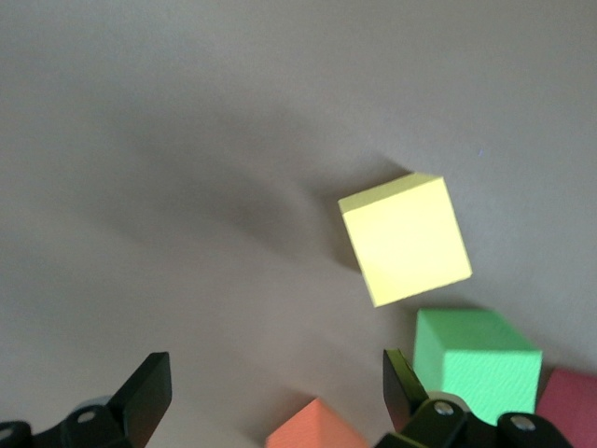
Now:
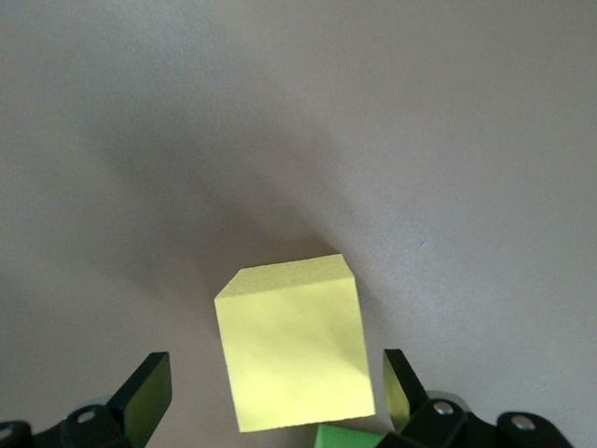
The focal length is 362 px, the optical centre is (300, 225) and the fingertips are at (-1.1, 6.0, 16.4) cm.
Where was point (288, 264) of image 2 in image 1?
[381, 185]
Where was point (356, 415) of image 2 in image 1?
[458, 279]
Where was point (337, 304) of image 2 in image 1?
[431, 200]
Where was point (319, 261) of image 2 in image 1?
[405, 178]
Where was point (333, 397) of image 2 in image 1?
[440, 268]
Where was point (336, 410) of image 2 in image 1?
[443, 277]
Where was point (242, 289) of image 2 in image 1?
[355, 205]
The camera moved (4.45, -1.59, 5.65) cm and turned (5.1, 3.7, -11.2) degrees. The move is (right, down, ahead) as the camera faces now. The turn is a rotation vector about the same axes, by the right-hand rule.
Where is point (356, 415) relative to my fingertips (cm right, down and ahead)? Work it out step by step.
In image 1: (458, 279)
Lens distortion: small
Without the rotation = (458, 279) rotated by (-5.1, -3.7, 11.2) degrees = (418, 338)
Shift in y = 338 − 415 = -77 px
Pixels from centre = 338 − 225 = 113 px
Depth = (focal length × move down − pixels from centre × move ahead) ÷ shift = (362 × (-1.59) − 113 × 5.65) ÷ (-77) = (-575.58 − 638.45) ÷ (-77) = -1214.03 ÷ (-77) = 15.8 cm
Right of the camera = (x − centre x) × depth ÷ focal length = (356 − 300) × 15.8 ÷ 362 = 2.4 cm
Down from the camera = (y − centre y) × depth ÷ focal length = (415 − 225) × 15.8 ÷ 362 = 8.3 cm
From the fingertips = (right, down, depth) − fingertips = (2.4, 8.3, 15.8) − (-1.1, 6.0, 16.4) = (3.5, 2.3, -0.6) cm
Between the fingers? no
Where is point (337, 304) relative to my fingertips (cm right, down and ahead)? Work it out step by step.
In image 1: (431, 200)
Lens distortion: small
Without the rotation = (431, 200) rotated by (-5.1, -3.7, 11.2) degrees = (405, 255)
Shift in x = 405 − 337 = 68 px
Pixels from centre = 405 − 300 = 105 px
Depth = (focal length × move right − pixels from centre × move ahead) ÷ shift = (362 × 4.45 − 105 × 5.65) ÷ 68 = (1610.9 − 593.25) ÷ 68 = 1017.65 ÷ 68 = 15.0 cm
Right of the camera = (x − centre x) × depth ÷ focal length = (337 − 300) × 15.0 ÷ 362 = 1.5 cm
Down from the camera = (y − centre y) × depth ÷ focal length = (304 − 225) × 15.0 ÷ 362 = 3.3 cm
From the fingertips = (right, down, depth) − fingertips = (1.5, 3.3, 15.0) − (-1.1, 6.0, 16.4) = (2.6, -2.7, -1.4) cm
Between the fingers? no
